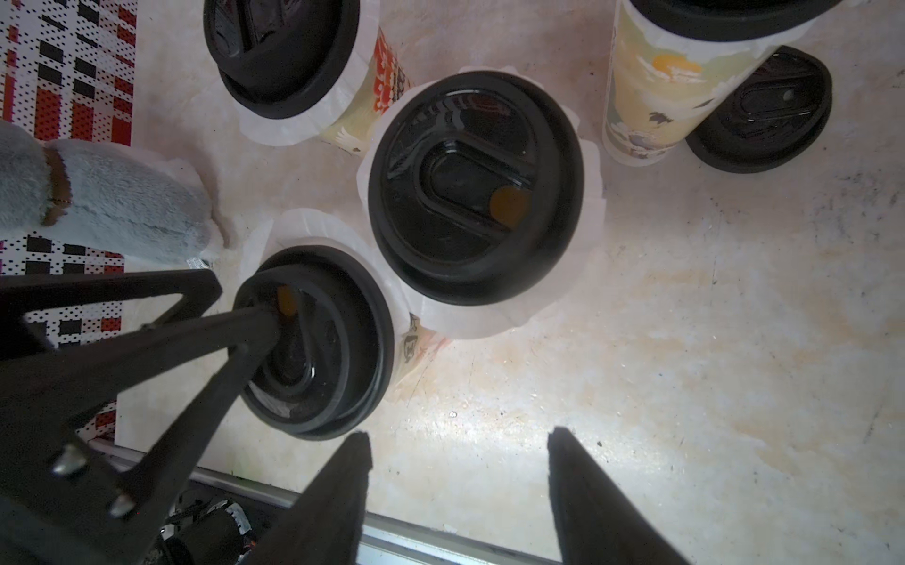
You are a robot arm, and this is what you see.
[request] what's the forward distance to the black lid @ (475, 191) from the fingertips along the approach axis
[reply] 5.8 cm more.
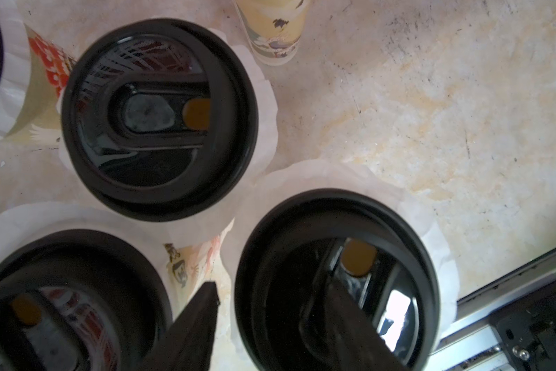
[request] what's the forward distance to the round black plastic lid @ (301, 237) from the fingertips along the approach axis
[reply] 0.7 cm more.
